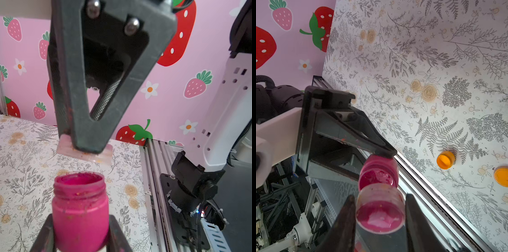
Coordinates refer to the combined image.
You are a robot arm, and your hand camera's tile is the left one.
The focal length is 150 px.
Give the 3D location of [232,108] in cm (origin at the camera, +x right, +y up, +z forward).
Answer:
(16.1, 2.5, 29.5)

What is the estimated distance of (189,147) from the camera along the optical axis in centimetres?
37.2

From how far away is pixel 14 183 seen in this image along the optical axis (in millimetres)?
332

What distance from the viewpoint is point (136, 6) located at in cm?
7.8

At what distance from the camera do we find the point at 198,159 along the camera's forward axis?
0.347 metres

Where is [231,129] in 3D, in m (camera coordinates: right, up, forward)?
(0.170, -0.007, 0.310)

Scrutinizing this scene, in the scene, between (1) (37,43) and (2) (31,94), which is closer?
(1) (37,43)

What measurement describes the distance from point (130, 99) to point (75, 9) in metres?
0.048

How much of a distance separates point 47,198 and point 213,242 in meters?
0.379

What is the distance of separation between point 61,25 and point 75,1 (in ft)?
0.037

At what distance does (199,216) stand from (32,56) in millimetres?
708

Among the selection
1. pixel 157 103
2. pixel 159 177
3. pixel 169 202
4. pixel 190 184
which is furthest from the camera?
pixel 157 103

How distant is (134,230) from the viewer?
0.340m

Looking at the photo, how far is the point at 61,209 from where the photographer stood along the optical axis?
0.209 feet

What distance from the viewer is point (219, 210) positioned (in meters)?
0.439

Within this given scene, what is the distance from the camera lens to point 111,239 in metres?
0.071

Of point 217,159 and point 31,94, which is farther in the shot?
point 31,94
